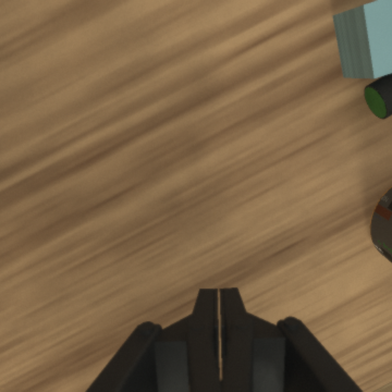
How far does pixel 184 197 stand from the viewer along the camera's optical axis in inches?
7.42

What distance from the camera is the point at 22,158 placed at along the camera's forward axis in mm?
177

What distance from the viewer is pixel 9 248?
19.0 centimetres

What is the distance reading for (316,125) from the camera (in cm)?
18.1

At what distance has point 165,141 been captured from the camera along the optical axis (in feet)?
0.587

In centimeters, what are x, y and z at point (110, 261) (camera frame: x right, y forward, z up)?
(-4.4, 19.7, -3.4)

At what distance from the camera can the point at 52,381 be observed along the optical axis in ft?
0.713

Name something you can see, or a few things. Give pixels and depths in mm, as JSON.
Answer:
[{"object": "block", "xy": [384, 37], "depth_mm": 143}]

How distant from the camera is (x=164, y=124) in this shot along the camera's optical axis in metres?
0.176

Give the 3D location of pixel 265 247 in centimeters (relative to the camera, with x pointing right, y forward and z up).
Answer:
(3.9, 20.1, -2.8)

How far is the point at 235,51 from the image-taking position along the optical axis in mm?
168

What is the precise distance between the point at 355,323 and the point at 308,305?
0.036m
